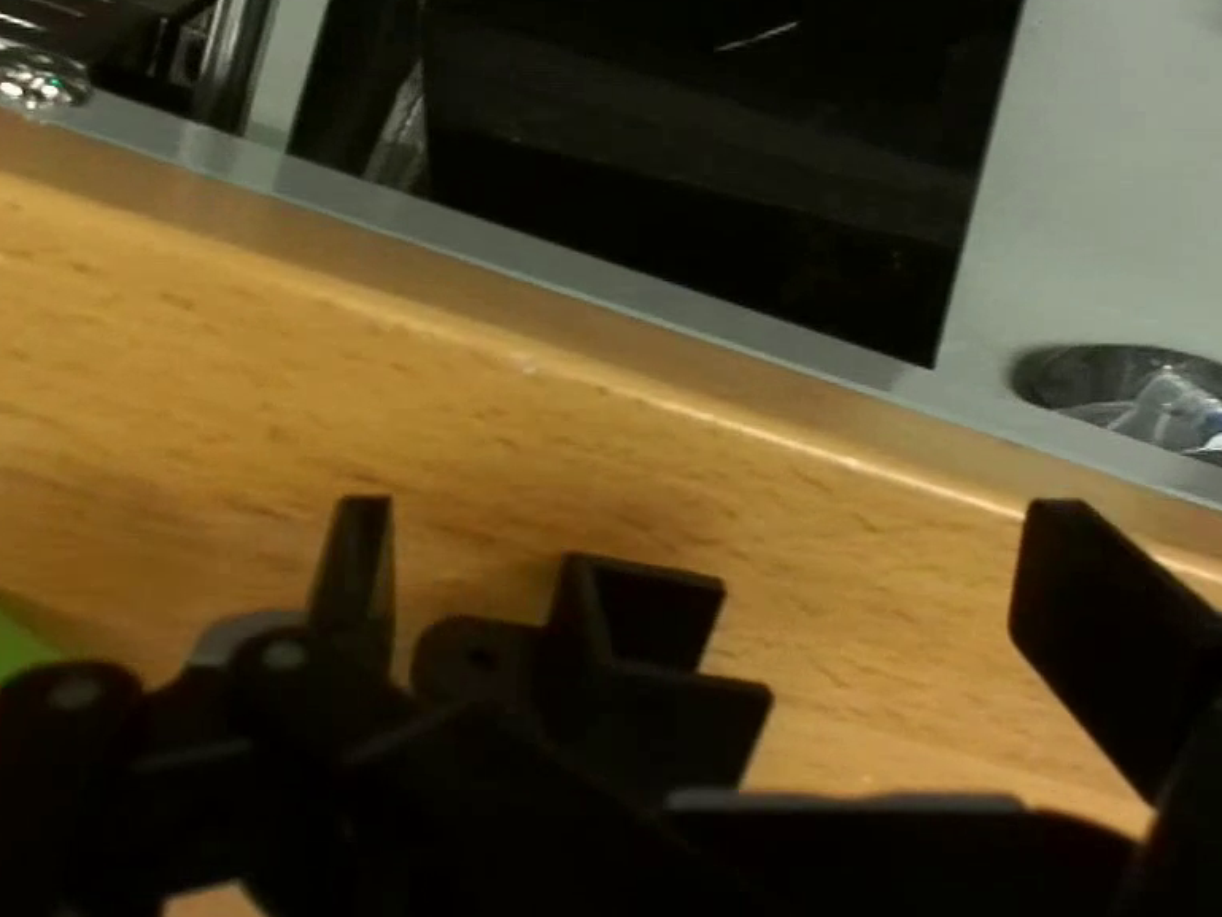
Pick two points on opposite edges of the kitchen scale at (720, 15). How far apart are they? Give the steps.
True size ≈ 15.0 cm
Opposite edges: (421, 81), (1003, 81)
Apparent size = 1003 − 421 = 582 px
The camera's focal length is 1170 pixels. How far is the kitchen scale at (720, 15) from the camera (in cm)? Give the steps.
Depth = focal length × true size ÷ apparent size = 1170 × 15.0 ÷ 582 = 30.2 cm
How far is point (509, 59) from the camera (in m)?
0.280
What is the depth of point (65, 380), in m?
0.200
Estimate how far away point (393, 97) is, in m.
0.290
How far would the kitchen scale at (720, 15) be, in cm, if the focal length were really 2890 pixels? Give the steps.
Depth = focal length × true size ÷ apparent size = 2890 × 15.0 ÷ 582 = 74.5 cm
